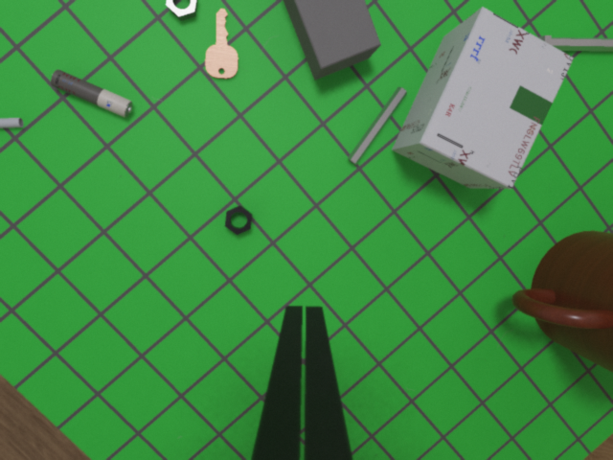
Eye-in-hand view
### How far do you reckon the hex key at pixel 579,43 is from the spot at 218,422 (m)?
approx. 0.344 metres

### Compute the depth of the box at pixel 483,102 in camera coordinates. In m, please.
approx. 0.244 metres

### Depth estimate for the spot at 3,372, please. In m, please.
approx. 0.279 metres

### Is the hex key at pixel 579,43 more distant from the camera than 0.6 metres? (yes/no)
no

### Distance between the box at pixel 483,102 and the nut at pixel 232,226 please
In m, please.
approx. 0.161 metres

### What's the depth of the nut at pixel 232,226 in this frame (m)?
approx. 0.278 metres

